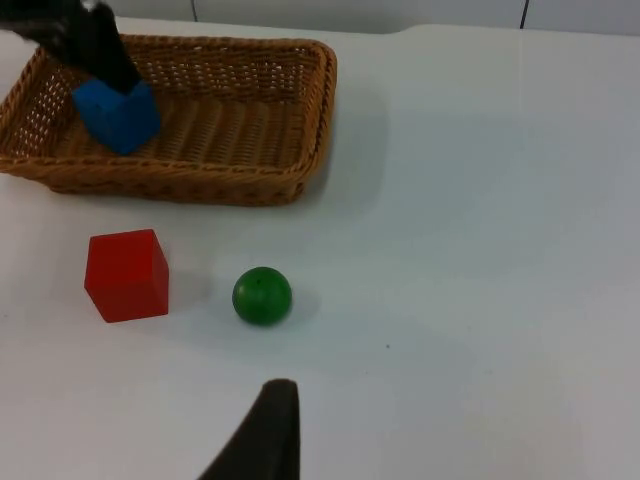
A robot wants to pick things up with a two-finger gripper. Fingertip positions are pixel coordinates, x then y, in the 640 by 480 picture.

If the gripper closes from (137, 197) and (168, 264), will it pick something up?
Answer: No

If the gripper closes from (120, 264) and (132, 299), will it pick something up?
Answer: No

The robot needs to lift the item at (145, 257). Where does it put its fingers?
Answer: [[97, 323], [164, 242]]

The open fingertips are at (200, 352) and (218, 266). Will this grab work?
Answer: No

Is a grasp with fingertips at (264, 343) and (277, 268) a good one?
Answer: Yes

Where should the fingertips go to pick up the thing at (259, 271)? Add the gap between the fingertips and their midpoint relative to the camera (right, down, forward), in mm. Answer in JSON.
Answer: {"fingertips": [[221, 313], [305, 295]], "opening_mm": 64, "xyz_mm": [-42, 36, 461]}

